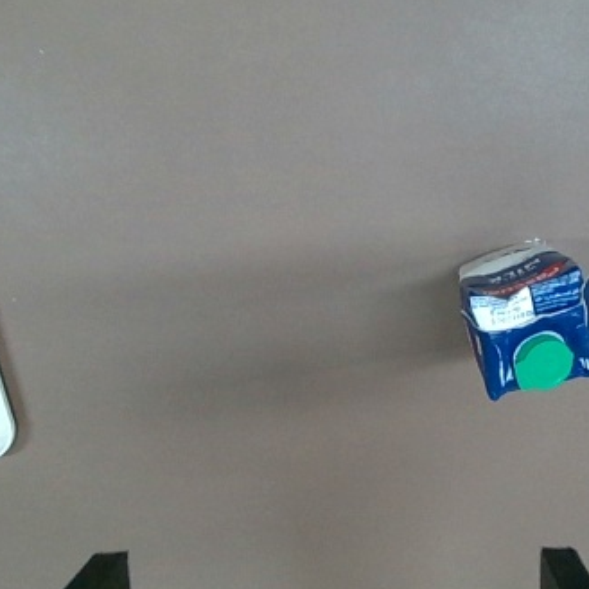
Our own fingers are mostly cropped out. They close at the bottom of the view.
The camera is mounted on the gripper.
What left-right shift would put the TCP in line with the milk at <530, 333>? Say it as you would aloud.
Right ninety-eight millimetres
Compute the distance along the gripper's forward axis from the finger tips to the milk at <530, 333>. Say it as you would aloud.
Two hundred thirty-four millimetres
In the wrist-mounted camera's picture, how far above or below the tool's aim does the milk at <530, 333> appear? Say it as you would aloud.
Up eighteen millimetres
